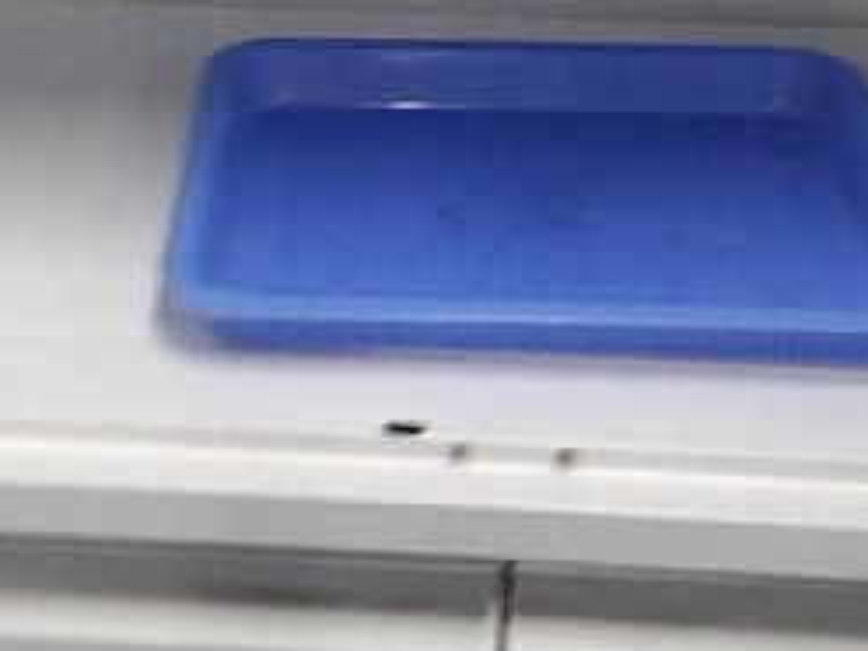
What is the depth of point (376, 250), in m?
0.764
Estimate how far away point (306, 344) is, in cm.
69.9
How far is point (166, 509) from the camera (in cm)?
64.2
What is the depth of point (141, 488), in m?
0.640
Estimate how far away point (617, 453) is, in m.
0.640
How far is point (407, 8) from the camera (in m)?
1.020
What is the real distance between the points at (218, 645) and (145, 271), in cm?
16.8
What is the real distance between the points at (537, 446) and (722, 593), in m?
0.089
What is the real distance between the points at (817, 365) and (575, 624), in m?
0.141
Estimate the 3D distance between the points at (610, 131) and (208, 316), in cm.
25.9
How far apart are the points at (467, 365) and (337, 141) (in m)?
0.200
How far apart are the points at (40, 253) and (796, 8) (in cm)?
48.3
